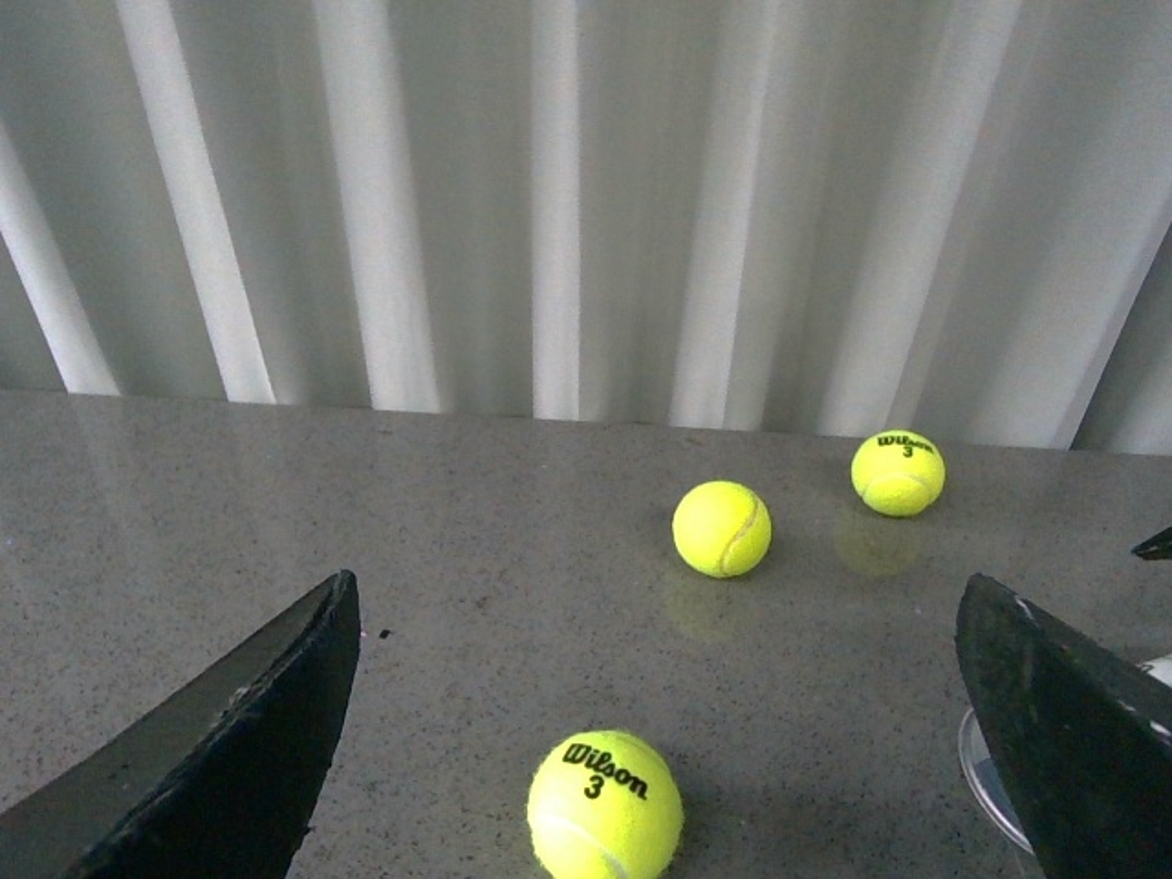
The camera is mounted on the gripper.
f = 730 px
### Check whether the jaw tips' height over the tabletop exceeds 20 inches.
no

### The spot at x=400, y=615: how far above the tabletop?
0.0 inches

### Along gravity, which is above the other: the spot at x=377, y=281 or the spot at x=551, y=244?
the spot at x=551, y=244

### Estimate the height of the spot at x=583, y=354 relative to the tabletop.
2.9 inches

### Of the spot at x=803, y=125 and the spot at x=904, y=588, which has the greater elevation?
the spot at x=803, y=125

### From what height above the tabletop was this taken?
13.1 inches

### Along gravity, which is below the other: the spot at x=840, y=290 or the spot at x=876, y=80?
the spot at x=840, y=290

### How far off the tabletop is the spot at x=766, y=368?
2.6 inches

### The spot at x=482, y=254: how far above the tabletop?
6.1 inches

